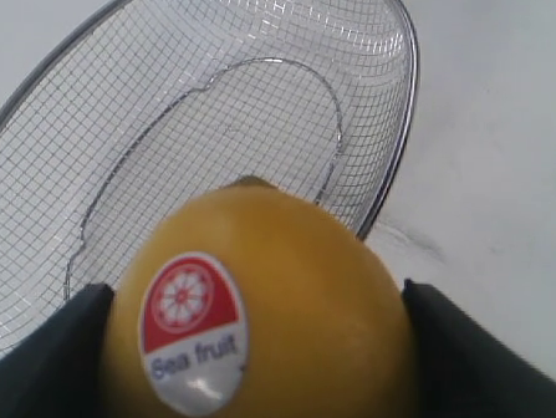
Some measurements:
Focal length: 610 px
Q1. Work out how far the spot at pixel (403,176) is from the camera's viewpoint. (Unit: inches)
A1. Roughly 14.0 in

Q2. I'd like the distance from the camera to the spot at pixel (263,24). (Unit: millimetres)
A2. Roughly 393 mm

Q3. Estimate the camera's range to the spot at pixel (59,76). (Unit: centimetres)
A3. Roughly 36.2 cm

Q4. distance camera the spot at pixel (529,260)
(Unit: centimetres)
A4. Roughly 32.3 cm

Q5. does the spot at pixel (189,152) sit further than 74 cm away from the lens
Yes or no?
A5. No

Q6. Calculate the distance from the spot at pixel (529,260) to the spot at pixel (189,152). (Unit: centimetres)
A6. Roughly 20.2 cm

